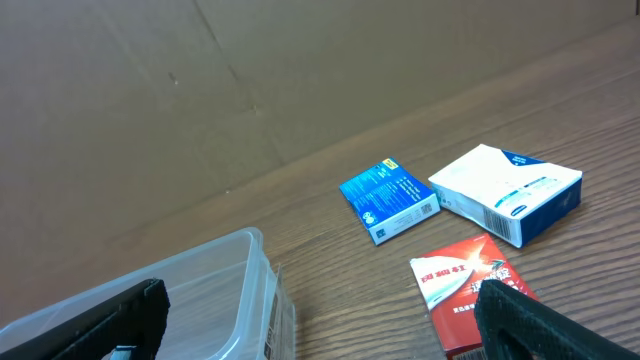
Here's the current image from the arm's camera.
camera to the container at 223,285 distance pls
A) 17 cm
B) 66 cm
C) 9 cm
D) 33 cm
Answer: D
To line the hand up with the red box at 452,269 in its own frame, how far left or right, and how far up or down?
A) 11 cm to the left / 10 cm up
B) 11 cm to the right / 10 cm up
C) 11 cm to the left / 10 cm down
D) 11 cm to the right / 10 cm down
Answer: D
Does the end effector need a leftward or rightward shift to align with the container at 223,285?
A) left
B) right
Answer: A
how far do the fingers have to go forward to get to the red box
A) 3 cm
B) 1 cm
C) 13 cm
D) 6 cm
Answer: C
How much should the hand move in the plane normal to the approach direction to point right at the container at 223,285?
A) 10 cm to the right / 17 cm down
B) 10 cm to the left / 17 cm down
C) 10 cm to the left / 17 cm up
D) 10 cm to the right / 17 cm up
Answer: B
